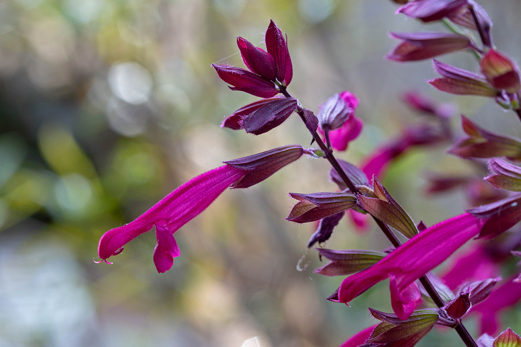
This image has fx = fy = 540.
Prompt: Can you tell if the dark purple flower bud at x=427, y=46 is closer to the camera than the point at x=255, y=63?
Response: No

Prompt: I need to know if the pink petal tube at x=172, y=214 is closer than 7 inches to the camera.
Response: Yes

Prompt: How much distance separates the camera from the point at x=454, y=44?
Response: 104 millimetres

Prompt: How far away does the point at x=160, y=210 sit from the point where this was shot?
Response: 92 millimetres

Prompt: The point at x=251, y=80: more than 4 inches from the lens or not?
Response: No

